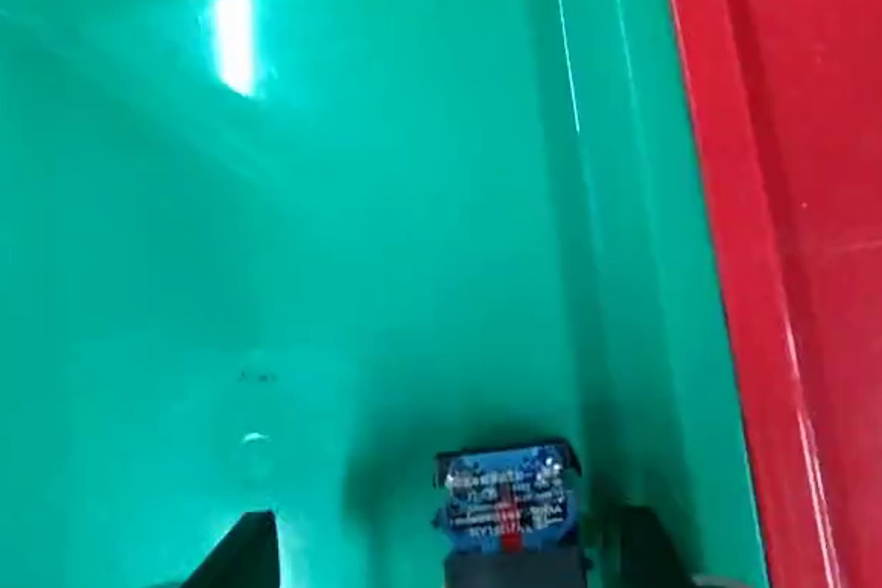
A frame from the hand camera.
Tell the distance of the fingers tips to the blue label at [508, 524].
2.1 cm
